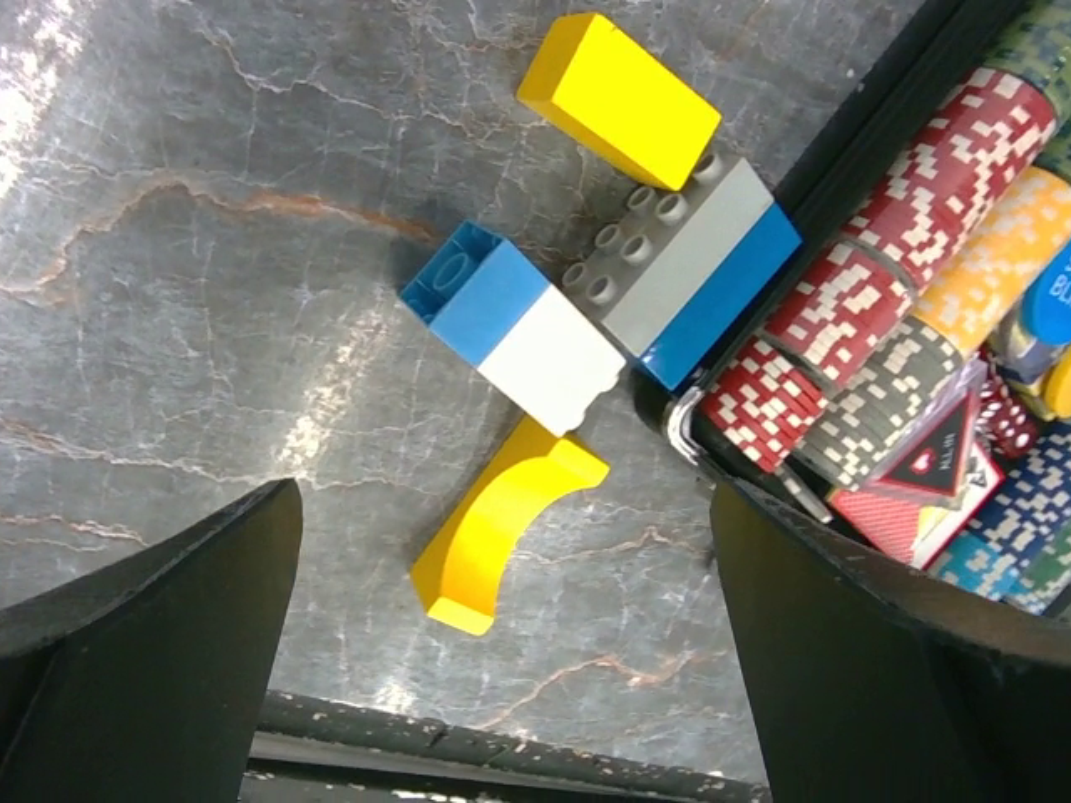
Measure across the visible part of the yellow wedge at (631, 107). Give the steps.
Real size ≈ 5.5 cm
Opposite edges: (540, 43), (700, 156)
Size in the image = √((700 - 540)² + (156 - 43)²) = 196 px
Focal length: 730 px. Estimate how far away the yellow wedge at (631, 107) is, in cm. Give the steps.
Depth = focal length × real size / size in the image = 730 × 5.5 / 196 = 20.5 cm
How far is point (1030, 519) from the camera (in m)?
0.33
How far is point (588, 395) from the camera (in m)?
0.22
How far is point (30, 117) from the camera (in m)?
0.17
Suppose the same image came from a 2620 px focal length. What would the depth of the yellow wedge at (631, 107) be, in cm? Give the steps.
Depth = focal length × real size / size in the image = 2620 × 5.5 / 196 = 73.5 cm
